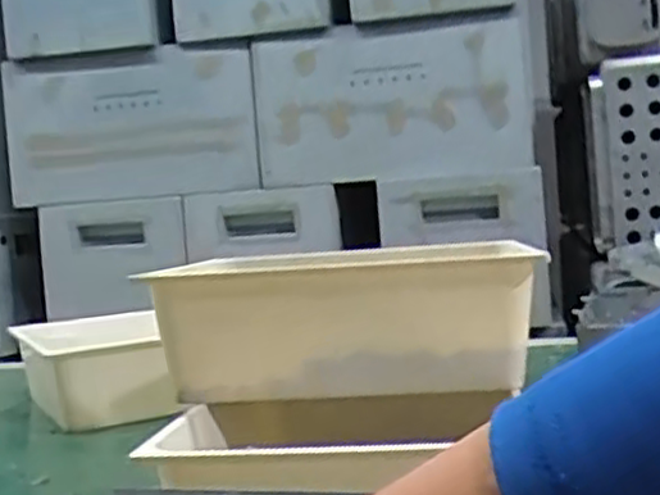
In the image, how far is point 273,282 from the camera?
714 millimetres

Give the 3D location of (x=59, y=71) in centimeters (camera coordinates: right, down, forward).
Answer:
(-44.7, -29.2, 146.4)

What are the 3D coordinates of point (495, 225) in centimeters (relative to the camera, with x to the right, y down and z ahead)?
(29.1, -3.9, 154.1)

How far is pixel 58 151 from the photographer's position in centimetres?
156.8

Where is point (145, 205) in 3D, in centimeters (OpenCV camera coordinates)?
(-34.9, -7.9, 167.0)

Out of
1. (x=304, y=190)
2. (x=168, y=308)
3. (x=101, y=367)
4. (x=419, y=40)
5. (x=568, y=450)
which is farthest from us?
(x=304, y=190)

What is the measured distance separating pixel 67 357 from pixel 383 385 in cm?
53.2

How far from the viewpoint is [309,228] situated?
1697mm

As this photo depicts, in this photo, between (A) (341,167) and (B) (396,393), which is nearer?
(B) (396,393)

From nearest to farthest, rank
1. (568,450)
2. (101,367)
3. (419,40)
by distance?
1. (568,450)
2. (101,367)
3. (419,40)

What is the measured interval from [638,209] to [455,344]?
0.897 m

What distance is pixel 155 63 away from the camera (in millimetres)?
1588

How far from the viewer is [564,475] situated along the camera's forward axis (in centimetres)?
20.3

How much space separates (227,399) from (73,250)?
1.012 m

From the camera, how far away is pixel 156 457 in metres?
0.609

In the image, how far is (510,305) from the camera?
0.713 metres

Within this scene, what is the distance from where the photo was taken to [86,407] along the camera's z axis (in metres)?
1.175

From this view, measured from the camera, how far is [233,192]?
5.512ft

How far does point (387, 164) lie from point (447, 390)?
0.901 m

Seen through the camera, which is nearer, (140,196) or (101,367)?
(101,367)

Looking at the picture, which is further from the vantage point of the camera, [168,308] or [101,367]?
[101,367]

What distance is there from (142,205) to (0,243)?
28.4 centimetres

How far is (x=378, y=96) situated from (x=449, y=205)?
0.790ft
